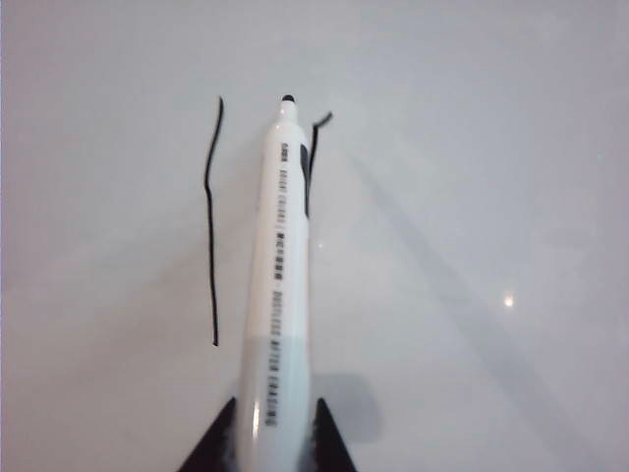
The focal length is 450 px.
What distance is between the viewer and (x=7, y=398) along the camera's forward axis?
1.010 feet

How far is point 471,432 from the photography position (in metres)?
0.201

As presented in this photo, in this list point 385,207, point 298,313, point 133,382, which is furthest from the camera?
point 133,382

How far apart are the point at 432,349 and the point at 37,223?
21.5 centimetres

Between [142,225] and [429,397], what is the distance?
0.516 feet

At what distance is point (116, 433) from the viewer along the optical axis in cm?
29.4

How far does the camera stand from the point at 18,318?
0.279 m

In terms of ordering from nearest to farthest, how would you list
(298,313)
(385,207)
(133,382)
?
(298,313), (385,207), (133,382)

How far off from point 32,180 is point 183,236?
0.089m

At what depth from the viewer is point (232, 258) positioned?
0.209 m

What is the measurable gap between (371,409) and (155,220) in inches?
5.42

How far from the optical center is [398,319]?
0.194 meters

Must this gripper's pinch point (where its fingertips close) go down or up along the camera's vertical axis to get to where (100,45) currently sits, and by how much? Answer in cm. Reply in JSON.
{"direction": "up", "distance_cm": 11.7}

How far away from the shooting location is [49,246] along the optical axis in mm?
247

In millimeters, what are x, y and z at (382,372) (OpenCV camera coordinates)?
(29, 63, 204)

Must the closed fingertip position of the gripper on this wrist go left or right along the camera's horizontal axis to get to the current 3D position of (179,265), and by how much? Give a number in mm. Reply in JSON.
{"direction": "left", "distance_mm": 61}

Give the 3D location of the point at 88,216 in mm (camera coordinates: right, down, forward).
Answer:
(-118, -9, 229)

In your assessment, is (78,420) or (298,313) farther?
(78,420)

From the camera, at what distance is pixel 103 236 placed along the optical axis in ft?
0.757

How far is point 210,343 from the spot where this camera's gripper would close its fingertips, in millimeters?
149

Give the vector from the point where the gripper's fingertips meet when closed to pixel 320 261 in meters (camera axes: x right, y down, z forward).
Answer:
(0.009, -0.026, 0.100)

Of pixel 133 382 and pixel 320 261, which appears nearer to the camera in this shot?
pixel 320 261

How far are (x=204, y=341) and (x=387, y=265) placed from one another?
0.361 feet

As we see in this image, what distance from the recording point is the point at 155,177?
0.674 feet

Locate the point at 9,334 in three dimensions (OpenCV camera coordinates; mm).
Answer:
(-198, 64, 285)

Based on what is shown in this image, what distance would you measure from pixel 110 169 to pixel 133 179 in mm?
13
